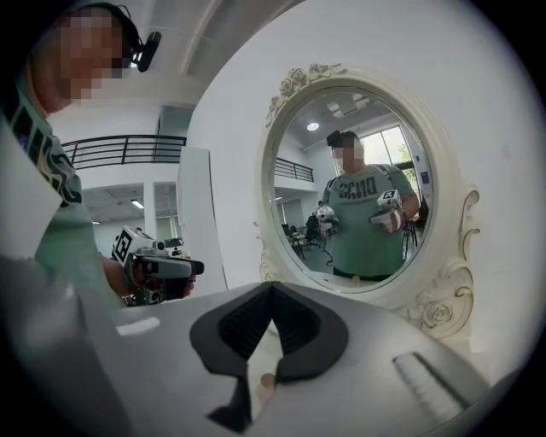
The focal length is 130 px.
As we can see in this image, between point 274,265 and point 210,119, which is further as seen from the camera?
point 210,119

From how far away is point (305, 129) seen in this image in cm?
33.6

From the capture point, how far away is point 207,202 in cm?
103.1

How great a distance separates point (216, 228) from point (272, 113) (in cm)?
95.2

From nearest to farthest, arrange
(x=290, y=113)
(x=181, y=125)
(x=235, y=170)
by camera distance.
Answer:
(x=290, y=113) < (x=235, y=170) < (x=181, y=125)

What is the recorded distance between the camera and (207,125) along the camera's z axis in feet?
3.659

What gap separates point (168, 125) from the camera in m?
2.717

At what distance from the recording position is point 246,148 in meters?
0.541

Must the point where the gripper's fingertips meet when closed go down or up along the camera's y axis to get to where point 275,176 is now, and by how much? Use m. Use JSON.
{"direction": "up", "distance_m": 0.209}

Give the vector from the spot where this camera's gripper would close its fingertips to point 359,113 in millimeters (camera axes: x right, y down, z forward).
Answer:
(211, -303, 110)

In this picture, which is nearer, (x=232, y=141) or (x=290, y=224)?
(x=290, y=224)

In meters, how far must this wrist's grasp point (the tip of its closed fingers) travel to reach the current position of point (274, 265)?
0.377

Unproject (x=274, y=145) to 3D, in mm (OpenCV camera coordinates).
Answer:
(6, -264, 423)

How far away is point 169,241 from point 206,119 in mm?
1966

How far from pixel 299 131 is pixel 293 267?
0.439 metres

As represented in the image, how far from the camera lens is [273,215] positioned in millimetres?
473

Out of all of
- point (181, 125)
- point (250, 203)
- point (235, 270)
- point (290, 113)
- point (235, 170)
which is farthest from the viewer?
point (181, 125)

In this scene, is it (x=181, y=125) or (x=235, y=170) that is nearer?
(x=235, y=170)

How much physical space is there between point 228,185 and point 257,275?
53.8 cm

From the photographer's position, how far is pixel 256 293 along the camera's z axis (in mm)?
93

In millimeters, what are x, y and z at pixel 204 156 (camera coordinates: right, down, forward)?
(-622, -573, 1028)

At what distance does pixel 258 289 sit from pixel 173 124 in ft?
16.472

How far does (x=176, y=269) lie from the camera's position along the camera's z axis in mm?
172

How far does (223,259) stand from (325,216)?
92.5 centimetres

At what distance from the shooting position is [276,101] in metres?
0.329

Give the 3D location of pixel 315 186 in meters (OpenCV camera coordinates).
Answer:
(0.122, -0.095, 0.353)

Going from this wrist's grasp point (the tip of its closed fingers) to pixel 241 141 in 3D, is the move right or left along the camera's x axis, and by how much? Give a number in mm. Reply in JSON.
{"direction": "left", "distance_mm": 145}
